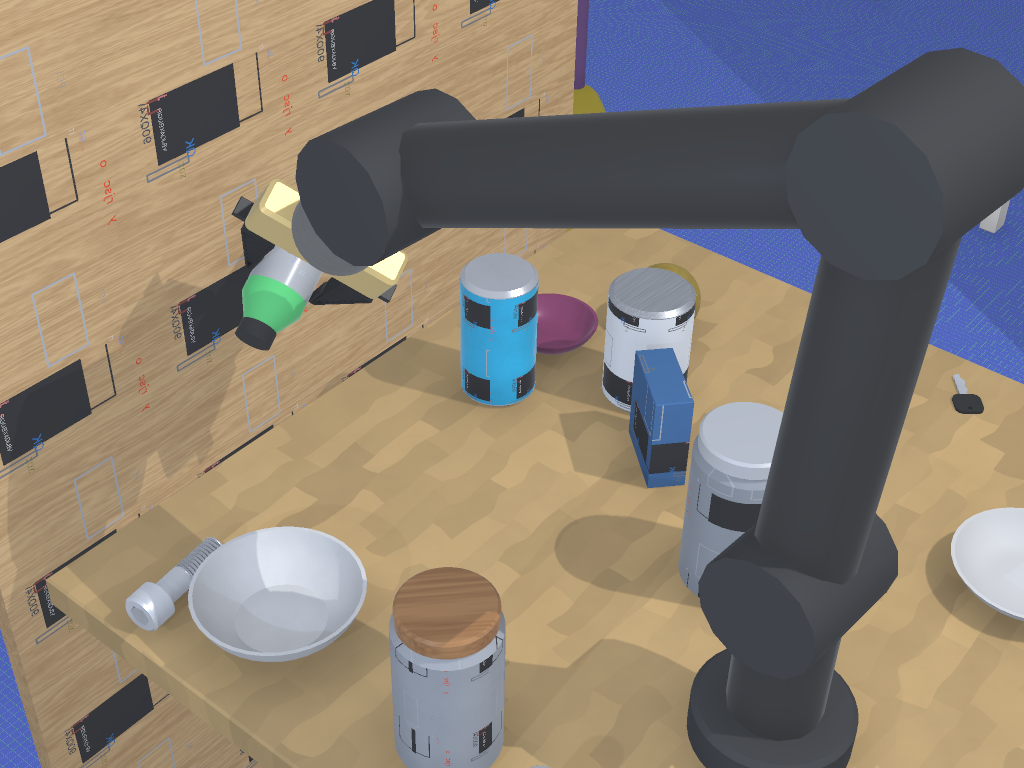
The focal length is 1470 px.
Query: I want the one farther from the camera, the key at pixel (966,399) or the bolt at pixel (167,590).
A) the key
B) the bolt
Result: A
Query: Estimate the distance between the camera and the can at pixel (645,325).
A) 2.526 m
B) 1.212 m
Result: B
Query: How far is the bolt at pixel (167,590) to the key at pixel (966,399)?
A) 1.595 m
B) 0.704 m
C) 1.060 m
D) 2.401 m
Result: B
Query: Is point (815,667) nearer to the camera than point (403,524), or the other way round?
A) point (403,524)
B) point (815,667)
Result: B
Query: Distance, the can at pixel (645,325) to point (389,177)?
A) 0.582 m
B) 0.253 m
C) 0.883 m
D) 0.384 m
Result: D
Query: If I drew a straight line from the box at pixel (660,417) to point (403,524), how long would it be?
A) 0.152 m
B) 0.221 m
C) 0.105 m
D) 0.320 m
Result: B
